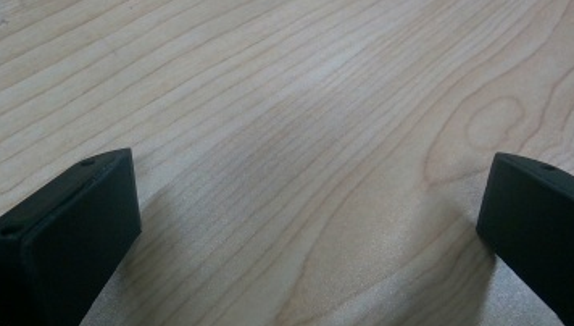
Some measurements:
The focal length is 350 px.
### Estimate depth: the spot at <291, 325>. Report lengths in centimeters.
Looks like 8.9 cm.

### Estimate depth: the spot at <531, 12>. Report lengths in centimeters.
Looks like 13.4 cm.

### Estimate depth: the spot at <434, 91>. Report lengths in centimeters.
Looks like 11.8 cm.

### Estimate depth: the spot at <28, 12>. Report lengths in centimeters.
Looks like 12.5 cm.

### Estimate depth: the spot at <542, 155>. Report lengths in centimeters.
Looks like 11.1 cm.

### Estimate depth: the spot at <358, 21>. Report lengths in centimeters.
Looks like 12.8 cm.

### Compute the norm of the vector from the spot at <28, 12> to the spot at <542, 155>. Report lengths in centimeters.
Around 18.5 cm, point to point.

